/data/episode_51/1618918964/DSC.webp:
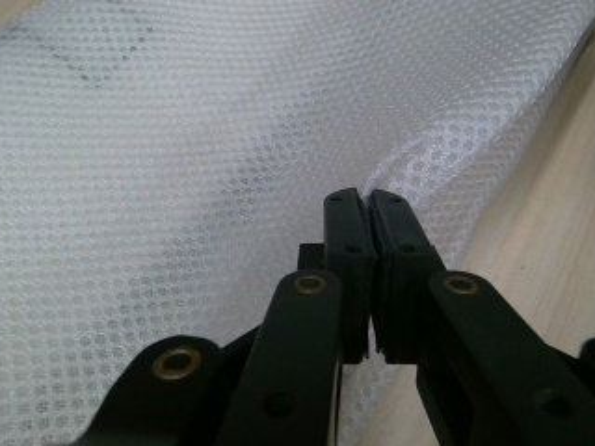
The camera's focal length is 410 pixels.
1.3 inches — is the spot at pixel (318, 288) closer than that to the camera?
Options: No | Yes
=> No
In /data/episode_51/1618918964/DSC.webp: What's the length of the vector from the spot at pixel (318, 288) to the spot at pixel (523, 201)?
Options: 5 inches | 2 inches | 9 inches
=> 5 inches
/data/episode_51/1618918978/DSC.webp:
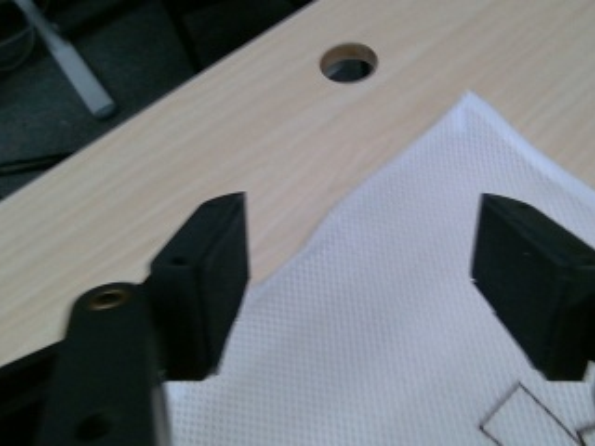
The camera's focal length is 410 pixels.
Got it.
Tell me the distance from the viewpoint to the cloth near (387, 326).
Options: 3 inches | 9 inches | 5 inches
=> 9 inches
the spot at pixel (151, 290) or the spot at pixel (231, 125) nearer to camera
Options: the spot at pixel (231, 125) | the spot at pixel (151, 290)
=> the spot at pixel (151, 290)
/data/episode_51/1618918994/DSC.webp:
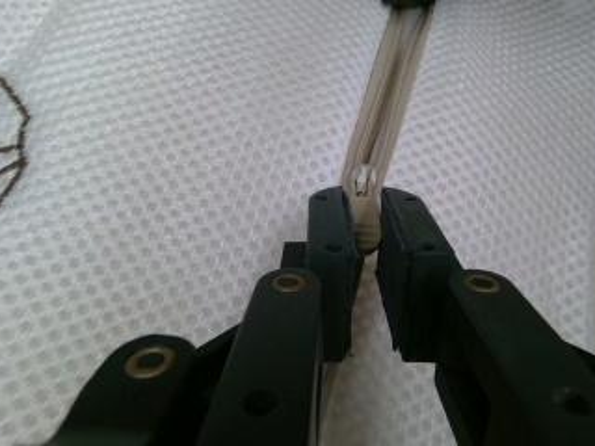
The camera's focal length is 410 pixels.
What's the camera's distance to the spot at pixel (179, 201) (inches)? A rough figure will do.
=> 5 inches.
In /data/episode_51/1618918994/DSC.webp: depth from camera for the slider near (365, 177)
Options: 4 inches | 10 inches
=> 4 inches
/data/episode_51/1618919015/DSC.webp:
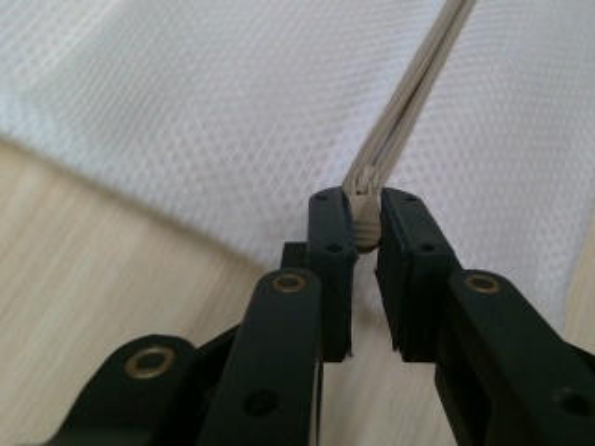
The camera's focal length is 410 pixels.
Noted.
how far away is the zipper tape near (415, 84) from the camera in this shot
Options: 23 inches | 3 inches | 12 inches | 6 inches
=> 6 inches
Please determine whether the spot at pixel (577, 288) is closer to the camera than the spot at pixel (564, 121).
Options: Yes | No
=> Yes
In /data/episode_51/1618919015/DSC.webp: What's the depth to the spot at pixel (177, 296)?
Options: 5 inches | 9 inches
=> 5 inches
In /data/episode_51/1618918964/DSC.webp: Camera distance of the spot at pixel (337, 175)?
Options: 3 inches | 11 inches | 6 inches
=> 6 inches
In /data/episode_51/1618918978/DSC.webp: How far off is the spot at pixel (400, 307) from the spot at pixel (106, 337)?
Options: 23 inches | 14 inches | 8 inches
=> 8 inches
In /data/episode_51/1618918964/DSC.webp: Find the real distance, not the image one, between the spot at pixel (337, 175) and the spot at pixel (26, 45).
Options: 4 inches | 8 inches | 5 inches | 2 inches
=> 5 inches
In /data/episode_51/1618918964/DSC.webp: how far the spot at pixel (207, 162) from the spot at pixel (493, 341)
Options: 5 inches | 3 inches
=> 5 inches
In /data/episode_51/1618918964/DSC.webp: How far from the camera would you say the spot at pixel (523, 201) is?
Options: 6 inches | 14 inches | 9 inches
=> 6 inches
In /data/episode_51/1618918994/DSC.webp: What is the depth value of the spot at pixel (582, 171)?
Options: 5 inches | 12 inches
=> 5 inches
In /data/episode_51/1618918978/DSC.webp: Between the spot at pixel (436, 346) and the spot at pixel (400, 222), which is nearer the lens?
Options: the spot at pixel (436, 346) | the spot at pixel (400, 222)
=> the spot at pixel (436, 346)
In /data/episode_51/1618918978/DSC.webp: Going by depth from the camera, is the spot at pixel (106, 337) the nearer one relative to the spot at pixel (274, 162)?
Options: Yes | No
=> Yes
